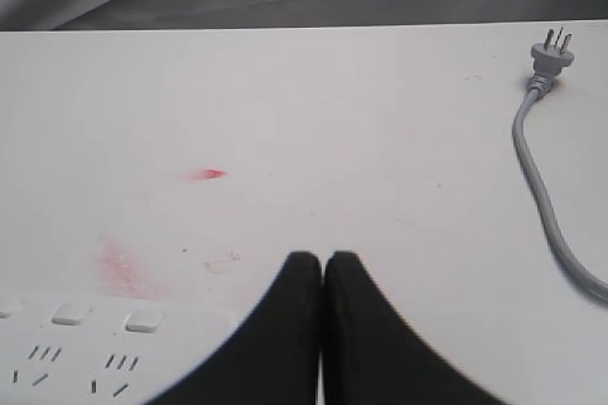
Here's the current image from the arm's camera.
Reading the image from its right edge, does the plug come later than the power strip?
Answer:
no
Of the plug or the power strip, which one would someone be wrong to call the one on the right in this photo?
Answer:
the power strip
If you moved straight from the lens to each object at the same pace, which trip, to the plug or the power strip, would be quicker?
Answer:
the power strip
